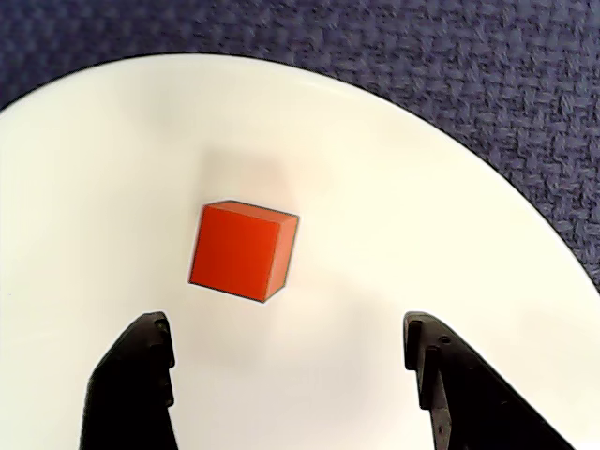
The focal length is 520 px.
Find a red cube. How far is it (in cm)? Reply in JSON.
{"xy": [245, 243], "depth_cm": 12.5}
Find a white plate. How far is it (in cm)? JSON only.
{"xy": [291, 352], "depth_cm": 14.5}
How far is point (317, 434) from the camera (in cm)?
14.4
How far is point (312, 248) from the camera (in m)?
0.14
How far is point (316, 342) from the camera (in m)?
0.14
